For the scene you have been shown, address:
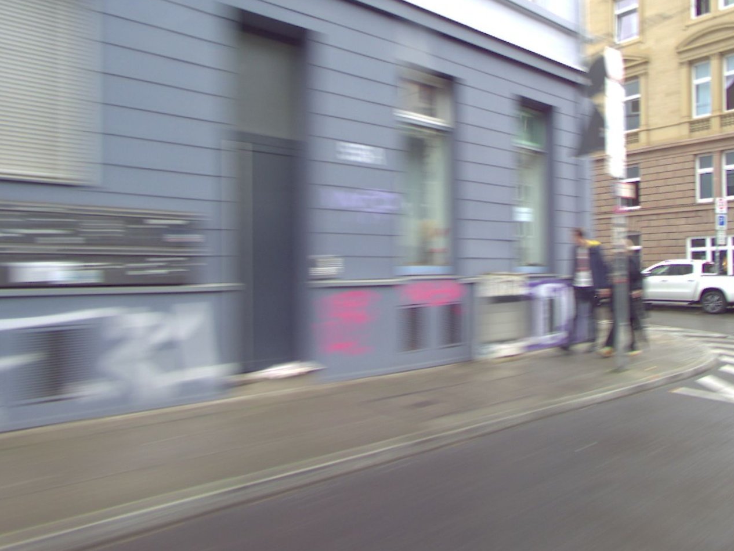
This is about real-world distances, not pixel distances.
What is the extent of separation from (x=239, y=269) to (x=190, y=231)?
786 mm

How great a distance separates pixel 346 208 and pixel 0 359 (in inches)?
145

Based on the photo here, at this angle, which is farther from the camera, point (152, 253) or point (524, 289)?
point (524, 289)

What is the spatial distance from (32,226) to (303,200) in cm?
282

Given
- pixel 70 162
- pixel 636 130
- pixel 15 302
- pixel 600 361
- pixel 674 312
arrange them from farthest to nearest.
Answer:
pixel 636 130 > pixel 674 312 > pixel 600 361 > pixel 70 162 > pixel 15 302

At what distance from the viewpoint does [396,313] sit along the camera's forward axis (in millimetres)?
7258

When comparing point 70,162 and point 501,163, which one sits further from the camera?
point 501,163

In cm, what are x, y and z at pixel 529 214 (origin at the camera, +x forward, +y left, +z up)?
(1000, -287, 103)

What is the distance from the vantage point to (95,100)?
515 cm

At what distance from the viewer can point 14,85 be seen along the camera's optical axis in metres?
5.03

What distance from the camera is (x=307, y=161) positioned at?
6730mm

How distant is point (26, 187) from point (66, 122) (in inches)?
30.0

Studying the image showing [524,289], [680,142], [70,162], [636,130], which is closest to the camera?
[70,162]

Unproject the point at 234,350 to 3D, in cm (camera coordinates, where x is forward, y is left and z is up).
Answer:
(623, 140, -77)

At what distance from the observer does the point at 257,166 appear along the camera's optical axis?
6.44 metres

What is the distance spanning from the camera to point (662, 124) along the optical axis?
24.4 m

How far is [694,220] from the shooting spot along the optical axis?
2337cm

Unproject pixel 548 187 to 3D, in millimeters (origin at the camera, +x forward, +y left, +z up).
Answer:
(9653, -3090, 1439)

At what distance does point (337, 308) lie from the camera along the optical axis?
672 cm

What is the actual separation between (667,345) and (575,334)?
6.72 ft

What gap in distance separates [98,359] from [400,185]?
3.92 m

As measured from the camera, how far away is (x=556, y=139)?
955 cm

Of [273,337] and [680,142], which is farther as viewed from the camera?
[680,142]
